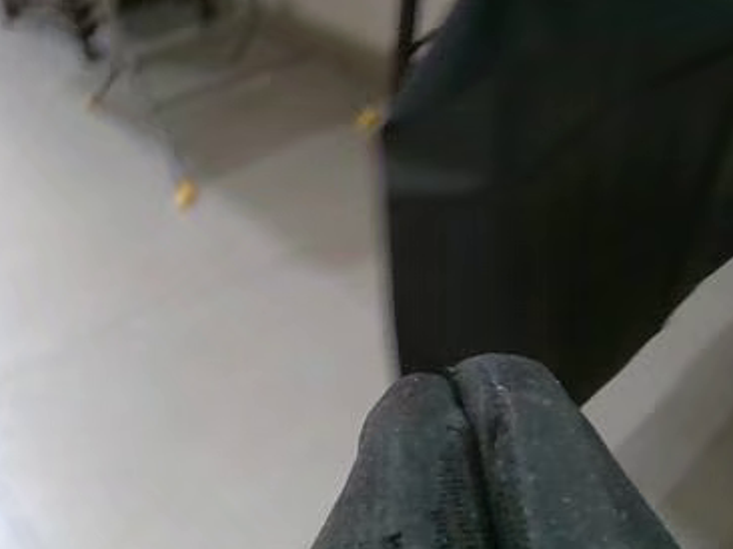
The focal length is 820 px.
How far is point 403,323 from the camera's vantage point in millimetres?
665

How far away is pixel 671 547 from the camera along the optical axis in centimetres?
6.5

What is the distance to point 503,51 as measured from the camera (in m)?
0.490

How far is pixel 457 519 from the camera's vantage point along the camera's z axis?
67 mm

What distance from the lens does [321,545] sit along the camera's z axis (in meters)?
0.071

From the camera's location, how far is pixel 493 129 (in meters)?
0.513
